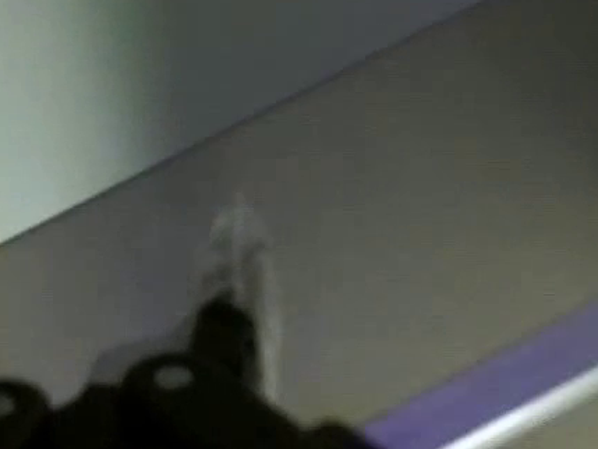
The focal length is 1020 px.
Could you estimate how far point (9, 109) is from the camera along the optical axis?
1.050 metres

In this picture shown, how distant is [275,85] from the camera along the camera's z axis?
0.726 meters

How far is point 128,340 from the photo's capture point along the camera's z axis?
0.665 feet

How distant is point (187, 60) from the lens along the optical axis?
2.675ft

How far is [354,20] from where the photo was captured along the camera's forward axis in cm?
67.4

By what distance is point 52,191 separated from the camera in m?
0.948

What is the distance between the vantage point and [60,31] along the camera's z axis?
0.993 m
